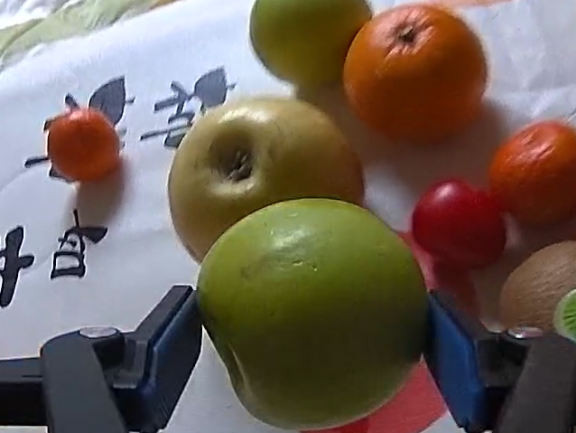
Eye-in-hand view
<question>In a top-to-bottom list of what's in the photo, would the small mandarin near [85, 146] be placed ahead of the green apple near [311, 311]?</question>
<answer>yes</answer>
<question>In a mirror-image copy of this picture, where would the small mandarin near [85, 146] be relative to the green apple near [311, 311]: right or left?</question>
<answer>right</answer>
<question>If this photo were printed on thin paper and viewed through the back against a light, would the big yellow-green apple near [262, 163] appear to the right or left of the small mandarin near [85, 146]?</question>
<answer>left</answer>
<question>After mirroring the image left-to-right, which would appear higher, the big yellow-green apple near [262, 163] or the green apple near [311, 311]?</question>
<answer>the big yellow-green apple</answer>
